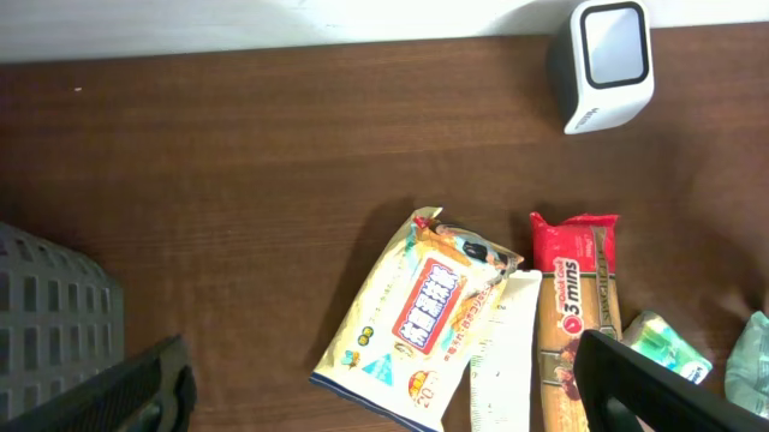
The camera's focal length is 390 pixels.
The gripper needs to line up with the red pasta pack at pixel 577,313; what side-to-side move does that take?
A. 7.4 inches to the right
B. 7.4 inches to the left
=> A. 7.4 inches to the right
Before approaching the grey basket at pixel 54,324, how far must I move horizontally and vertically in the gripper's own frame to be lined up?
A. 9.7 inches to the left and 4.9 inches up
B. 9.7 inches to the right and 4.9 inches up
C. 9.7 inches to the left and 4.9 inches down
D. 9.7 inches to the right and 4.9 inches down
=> C. 9.7 inches to the left and 4.9 inches down
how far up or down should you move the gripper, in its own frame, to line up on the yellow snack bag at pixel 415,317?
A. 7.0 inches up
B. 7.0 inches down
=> B. 7.0 inches down
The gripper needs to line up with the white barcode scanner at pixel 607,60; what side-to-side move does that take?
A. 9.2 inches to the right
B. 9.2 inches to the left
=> A. 9.2 inches to the right
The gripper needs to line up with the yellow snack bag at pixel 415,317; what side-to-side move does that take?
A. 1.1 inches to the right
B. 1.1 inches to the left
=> A. 1.1 inches to the right
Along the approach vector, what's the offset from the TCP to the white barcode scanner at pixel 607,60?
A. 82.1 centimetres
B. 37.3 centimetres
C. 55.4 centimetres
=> B. 37.3 centimetres
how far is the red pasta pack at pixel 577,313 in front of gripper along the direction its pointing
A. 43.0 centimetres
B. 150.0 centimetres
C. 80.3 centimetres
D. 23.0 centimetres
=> D. 23.0 centimetres
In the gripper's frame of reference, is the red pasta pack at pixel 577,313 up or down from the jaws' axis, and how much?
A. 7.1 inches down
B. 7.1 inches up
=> A. 7.1 inches down
